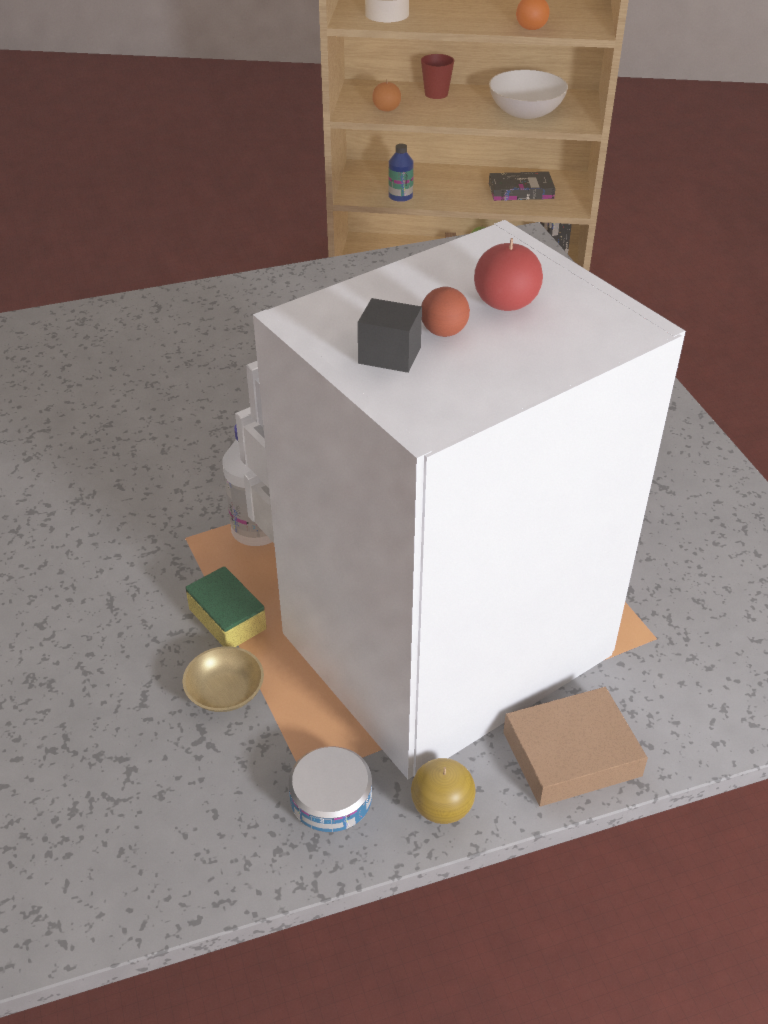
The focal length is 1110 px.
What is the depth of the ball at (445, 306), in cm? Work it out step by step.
Physical size: about 4.2 cm
Opposite edges: (445, 287), (445, 336)
Apparent size = 336 - 287 = 49 px
Distance = focal length * physical size / apparent size = 1110 * 4.2 / 49 = 95.1 cm
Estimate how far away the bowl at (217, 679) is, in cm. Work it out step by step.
Physical size: about 8.9 cm
Opposite edges: (183, 679), (263, 679)
Apparent size = 263 - 183 = 80 px
Distance = focal length * physical size / apparent size = 1110 * 8.9 / 80 = 123.5 cm
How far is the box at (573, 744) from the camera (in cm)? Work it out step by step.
Physical size: about 12.5 cm
Opposite edges: (517, 761), (630, 728)
Apparent size = sqrt((630 - 517)^2 + (761 - 728)^2) = 118 px
Distance = focal length * physical size / apparent size = 1110 * 12.5 / 118 = 117.6 cm
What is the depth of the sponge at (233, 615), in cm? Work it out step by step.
Physical size: about 9.5 cm
Opposite edges: (200, 579), (253, 636)
Apparent size = sqrt((253 - 200)^2 + (636 - 579)^2) = 78 px
Distance = focal length * physical size / apparent size = 1110 * 9.5 / 78 = 135.2 cm
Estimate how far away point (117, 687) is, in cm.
125.1
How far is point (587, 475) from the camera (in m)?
1.021
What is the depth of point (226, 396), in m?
1.646
